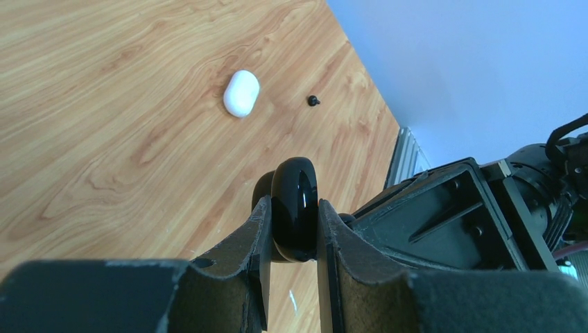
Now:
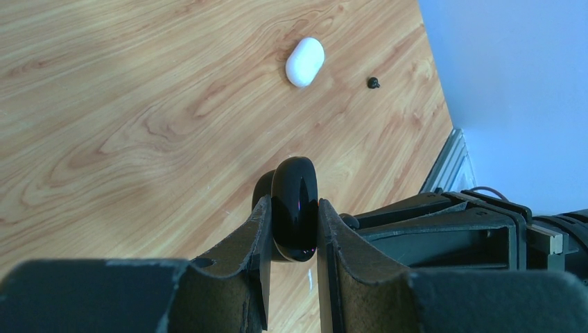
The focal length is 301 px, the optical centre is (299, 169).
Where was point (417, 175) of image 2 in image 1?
[376, 177]
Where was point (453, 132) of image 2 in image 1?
[401, 132]
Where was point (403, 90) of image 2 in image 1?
[344, 102]
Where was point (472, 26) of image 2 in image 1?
[391, 35]
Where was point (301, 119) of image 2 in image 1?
[249, 147]
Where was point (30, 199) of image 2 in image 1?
out of view
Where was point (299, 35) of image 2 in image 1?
[231, 69]
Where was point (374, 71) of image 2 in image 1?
[311, 90]
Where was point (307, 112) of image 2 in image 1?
[254, 138]
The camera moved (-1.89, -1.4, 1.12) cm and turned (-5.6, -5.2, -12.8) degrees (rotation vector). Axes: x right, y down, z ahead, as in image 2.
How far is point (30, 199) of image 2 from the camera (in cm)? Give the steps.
Same point in image 1: out of view, so can't triangulate
Estimated depth ≈ 20.0 cm
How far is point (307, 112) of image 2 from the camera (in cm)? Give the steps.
Same point in image 1: (254, 138)
Lens distortion: small
With the camera's turn undone = (254, 138) rotated by (5.6, 5.2, 12.8) degrees = (292, 102)
Disparity in x = 292 - 307 = -15 px
Pixels from centre = 292 - 299 = -7 px
Depth = (focal length · move right - pixels from centre · move ahead) / disparity = (301 · (-1.89) - (-7) · 1.12) / (-15) = (-568.89 - (-7.84)) / (-15) = -561.05 / (-15) = 37.4 cm
